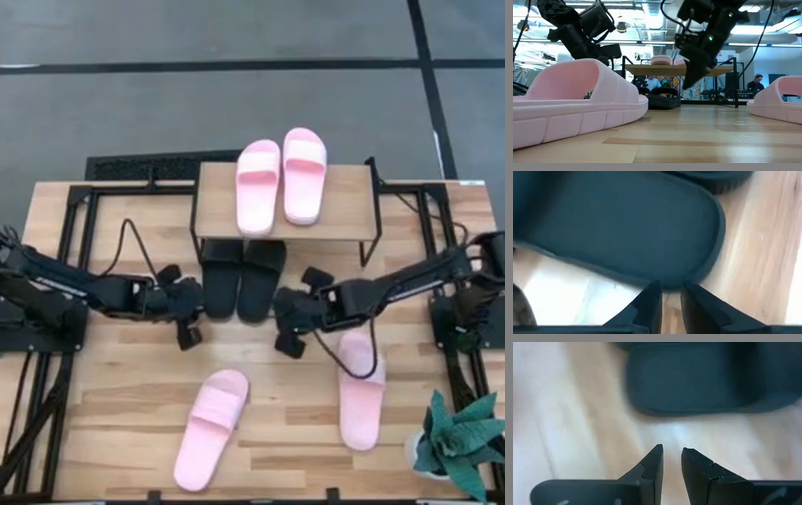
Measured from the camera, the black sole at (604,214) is 5 inches away.
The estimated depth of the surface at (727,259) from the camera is 6 inches.
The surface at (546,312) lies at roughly 5 inches from the camera.
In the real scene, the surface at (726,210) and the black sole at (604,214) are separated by 4 inches, point to point.
